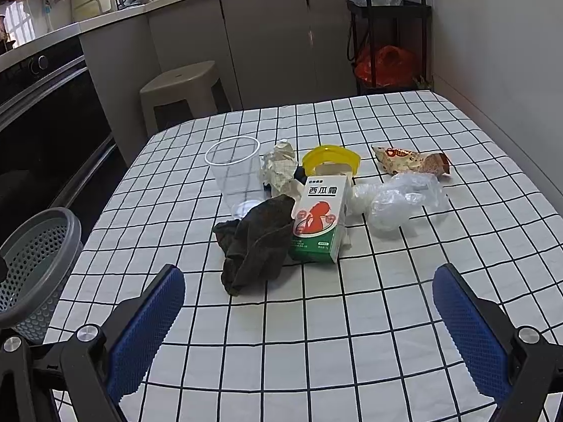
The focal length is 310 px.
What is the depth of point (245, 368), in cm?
23.6
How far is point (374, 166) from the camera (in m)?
0.45
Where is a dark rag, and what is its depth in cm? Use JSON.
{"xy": [255, 244], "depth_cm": 29.1}
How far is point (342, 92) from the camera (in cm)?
133.2
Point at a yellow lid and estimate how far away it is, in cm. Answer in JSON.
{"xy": [327, 153], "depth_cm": 38.3}
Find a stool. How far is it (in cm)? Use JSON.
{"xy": [188, 92], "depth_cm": 99.0}
